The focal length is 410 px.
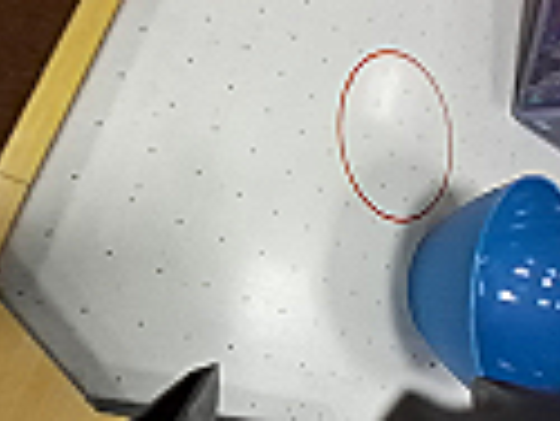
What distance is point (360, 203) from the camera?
27.1 cm

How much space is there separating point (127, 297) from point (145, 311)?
0.036 ft

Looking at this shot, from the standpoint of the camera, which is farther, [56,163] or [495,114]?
[495,114]

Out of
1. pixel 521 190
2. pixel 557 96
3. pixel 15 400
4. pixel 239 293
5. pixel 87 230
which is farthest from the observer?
pixel 557 96

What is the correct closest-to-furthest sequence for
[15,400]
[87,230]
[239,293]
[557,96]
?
[15,400] < [87,230] < [239,293] < [557,96]

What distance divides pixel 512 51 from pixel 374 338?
304 millimetres

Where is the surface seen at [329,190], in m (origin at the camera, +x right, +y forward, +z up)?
(0.031, 0.256, 0.013)

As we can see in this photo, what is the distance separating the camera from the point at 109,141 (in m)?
0.186

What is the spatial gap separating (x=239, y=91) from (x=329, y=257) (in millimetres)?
113

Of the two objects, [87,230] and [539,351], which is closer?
[87,230]

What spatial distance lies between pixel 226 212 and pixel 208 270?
32mm

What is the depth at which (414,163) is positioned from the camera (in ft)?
0.992

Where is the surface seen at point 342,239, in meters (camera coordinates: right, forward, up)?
(0.040, 0.261, -0.019)

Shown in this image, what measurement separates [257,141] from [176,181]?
5.3 cm

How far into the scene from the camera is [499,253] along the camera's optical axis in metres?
0.332

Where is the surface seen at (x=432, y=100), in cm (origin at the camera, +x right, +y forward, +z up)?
(11.8, 31.5, 8.5)

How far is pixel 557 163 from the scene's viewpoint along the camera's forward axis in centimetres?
43.6

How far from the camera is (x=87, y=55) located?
0.532 feet

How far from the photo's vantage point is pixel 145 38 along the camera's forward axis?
195 mm

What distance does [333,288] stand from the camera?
256 millimetres

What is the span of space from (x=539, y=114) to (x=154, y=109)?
342 millimetres

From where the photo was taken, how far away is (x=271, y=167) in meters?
0.232

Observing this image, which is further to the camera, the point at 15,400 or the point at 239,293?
the point at 239,293
